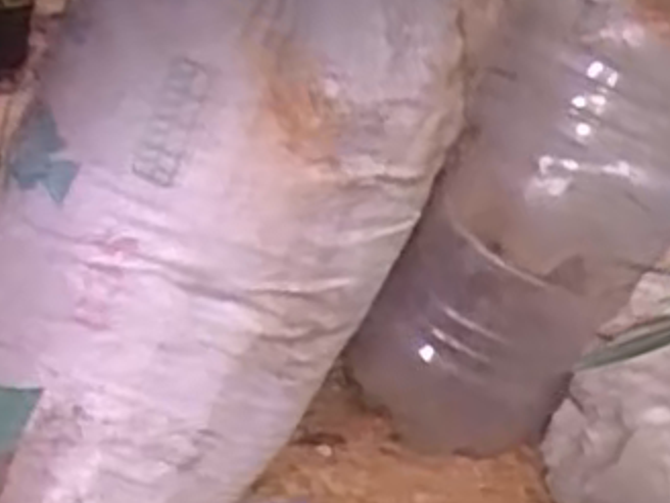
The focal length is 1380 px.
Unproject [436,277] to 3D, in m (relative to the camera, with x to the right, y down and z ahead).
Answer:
(0.092, 0.023, 1.254)

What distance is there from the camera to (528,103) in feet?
4.028

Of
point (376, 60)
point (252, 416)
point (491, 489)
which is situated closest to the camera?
point (376, 60)

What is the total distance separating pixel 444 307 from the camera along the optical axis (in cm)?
127.4

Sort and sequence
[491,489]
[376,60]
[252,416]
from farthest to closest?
[491,489], [252,416], [376,60]

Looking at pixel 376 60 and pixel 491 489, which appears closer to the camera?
pixel 376 60

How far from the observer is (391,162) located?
1.121m

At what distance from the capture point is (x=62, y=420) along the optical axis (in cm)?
111.6

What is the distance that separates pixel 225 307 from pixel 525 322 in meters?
0.300

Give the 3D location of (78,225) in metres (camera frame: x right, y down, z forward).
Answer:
(-0.203, -0.020, 1.096)

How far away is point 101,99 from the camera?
1080 millimetres

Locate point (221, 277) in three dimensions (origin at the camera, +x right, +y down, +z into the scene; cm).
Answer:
(-9.0, 2.0, 109.8)

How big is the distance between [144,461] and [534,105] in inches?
18.11

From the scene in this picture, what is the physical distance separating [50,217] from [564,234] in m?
0.435

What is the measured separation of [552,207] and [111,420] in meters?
0.412

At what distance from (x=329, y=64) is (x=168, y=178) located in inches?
6.00

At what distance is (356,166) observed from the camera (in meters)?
1.100

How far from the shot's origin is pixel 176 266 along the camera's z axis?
43.18 inches

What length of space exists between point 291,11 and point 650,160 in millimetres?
386

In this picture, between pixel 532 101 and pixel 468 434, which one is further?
pixel 468 434

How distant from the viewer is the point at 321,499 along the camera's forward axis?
131.4cm

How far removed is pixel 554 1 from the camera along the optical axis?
1124mm
